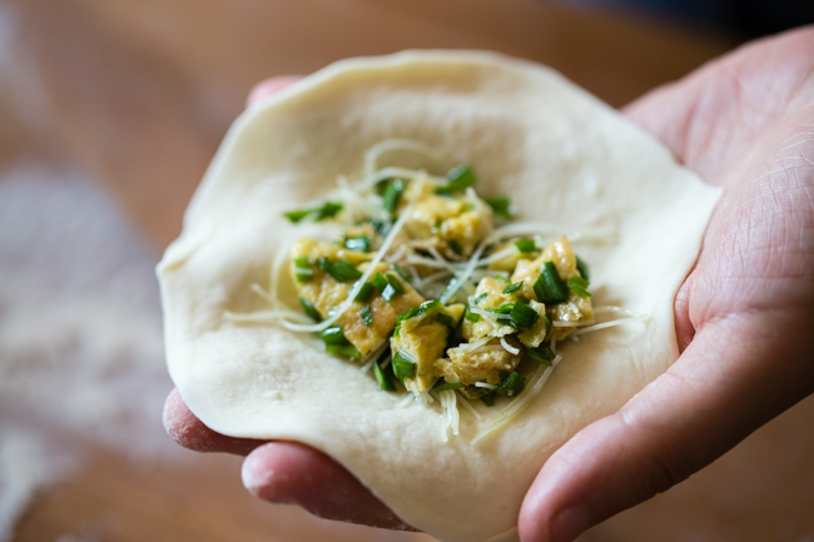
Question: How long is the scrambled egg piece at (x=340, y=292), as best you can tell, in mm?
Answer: roughly 21mm

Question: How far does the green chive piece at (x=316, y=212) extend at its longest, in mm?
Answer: roughly 10mm

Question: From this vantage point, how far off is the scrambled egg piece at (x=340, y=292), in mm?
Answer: roughly 137mm

